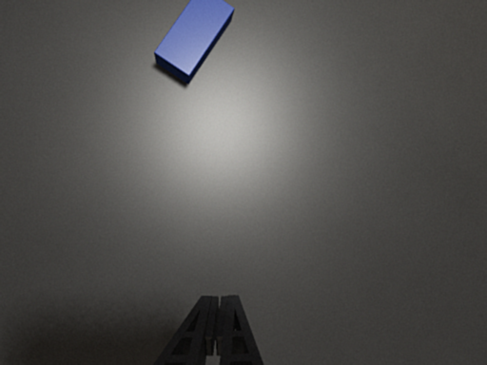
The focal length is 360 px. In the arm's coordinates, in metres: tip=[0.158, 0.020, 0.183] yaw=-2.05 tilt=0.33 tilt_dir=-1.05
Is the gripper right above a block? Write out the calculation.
Block: at (193, 37)
Going straight down, the gripper lands at: (201, 252)
Offset right in the picture: about -0.002 m
Offset up in the picture: about 0.131 m
Picture right, in the arm's axes = (cos(yaw), sin(yaw)) = (cos(-2.05), sin(-2.05)) = (-0.461, -0.887)
Picture up, in the arm's axes = (-sin(yaw), cos(yaw)) = (0.887, -0.461)
Move = offset right * picture right + offset up * picture up = -0.002 * (-0.461, -0.887) + 0.131 * (0.887, -0.461) = (0.117, -0.059) m
Target = tip + move = (0.158, 0.020) + (0.117, -0.059) = (0.275, -0.039) m
Distance to move = sqrt(0.117^2 + (-0.059)^2) = 0.131 m
Lined up (within 0.02 m)? 0.131 >= 0.02, so no
